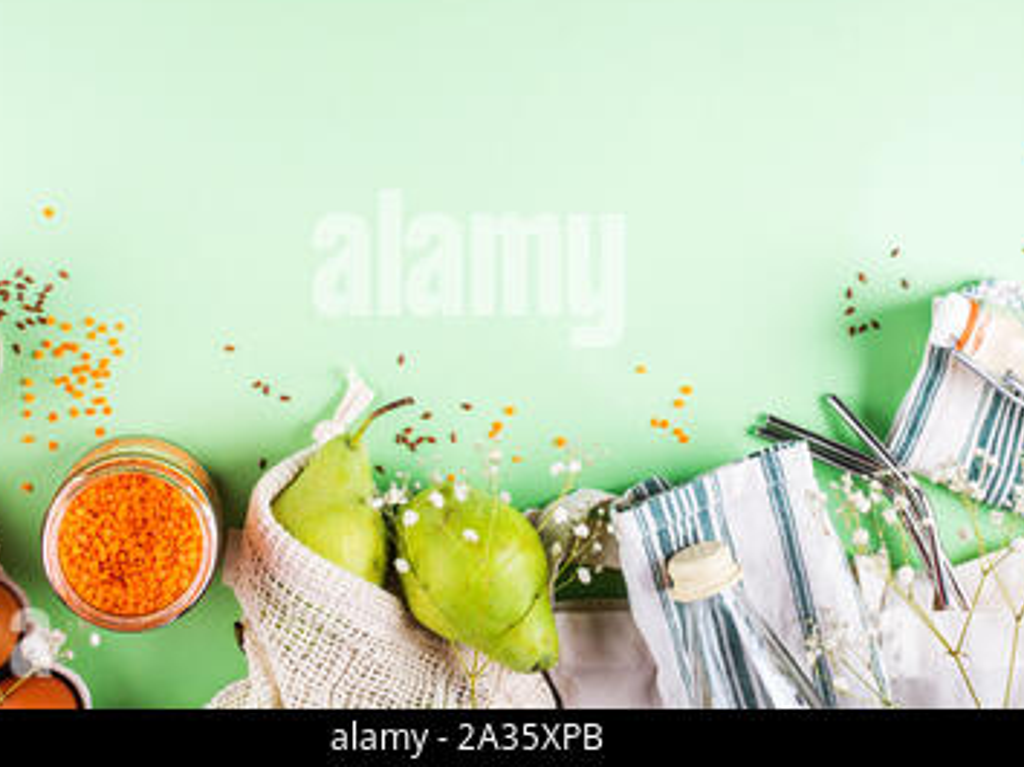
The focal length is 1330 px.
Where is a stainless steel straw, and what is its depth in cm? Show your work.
Location: (915, 502)
Opposite edges: (834, 395), (967, 606)
Size in the image = sqrt((967 - 834)^2 + (606 - 395)^2) = 249 px
True size: about 11.6 cm
Depth = focal length * true size / size in the image = 1330 * 11.6 / 249 = 62.0 cm
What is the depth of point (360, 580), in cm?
57.6
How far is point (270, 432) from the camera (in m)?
0.634
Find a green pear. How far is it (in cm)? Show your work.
Location: (339, 505)
Opposite edges: (336, 438), (345, 568)
Size in the image = sqrt((345 - 336)^2 + (568 - 438)^2) = 130 px
True size: about 5.7 cm
Depth = focal length * true size / size in the image = 1330 * 5.7 / 130 = 58.3 cm
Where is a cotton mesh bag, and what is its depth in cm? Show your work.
Location: (342, 620)
Opposite edges: (235, 531), (551, 707)
Size in the image = sqrt((551 - 235)^2 + (707 - 531)^2) = 362 px
True size: about 15.8 cm
Depth = focal length * true size / size in the image = 1330 * 15.8 / 362 = 58.0 cm
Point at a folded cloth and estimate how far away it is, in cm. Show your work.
Location: (768, 565)
Opposite edges: (634, 490), (886, 681)
Size in the image = sqrt((886 - 634)^2 + (681 - 490)^2) = 316 px
True size: about 14.5 cm
Depth = focal length * true size / size in the image = 1330 * 14.5 / 316 = 61.0 cm
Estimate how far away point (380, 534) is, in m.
0.591
